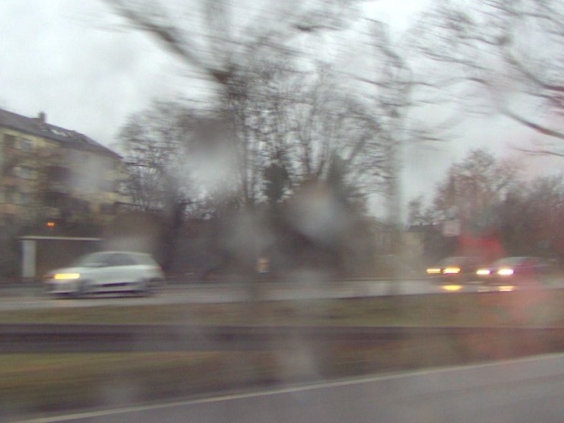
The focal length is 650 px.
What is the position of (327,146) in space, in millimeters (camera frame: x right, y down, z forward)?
(3041, -4418, 47872)

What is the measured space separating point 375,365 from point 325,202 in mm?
37836

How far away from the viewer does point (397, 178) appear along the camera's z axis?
59.0ft

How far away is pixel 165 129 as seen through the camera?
117 ft

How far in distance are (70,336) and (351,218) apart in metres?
47.9

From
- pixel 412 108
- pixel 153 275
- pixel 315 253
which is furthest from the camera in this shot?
pixel 315 253

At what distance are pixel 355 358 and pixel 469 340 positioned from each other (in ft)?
7.42

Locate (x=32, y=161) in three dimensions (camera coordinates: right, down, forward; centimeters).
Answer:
(-1523, -300, 3836)

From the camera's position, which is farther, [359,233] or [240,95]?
[359,233]

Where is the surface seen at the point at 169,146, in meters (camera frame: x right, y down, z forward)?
(-6.08, -3.38, 34.74)

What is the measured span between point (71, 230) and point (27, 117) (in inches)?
244

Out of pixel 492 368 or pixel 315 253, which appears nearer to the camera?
pixel 492 368

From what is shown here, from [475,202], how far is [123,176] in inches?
1293

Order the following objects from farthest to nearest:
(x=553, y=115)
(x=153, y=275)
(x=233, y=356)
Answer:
(x=153, y=275) > (x=553, y=115) > (x=233, y=356)

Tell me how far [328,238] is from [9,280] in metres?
23.9

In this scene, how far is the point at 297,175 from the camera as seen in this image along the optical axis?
157 ft

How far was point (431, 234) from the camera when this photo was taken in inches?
2655

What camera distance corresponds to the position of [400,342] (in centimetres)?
933

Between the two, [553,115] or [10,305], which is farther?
[553,115]

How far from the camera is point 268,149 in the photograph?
147 ft

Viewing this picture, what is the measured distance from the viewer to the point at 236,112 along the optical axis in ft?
40.1

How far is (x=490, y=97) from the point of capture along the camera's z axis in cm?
2043

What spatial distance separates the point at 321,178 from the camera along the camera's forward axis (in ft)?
151
